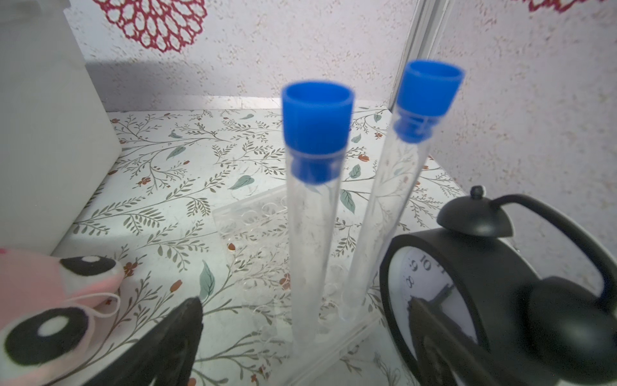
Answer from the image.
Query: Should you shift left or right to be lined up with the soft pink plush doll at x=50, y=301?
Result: left
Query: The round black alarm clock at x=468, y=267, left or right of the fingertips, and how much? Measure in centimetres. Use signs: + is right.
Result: 8.0
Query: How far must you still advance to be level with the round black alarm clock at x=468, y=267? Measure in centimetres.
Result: 1.5
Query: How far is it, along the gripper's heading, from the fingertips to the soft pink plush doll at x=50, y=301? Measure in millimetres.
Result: 21
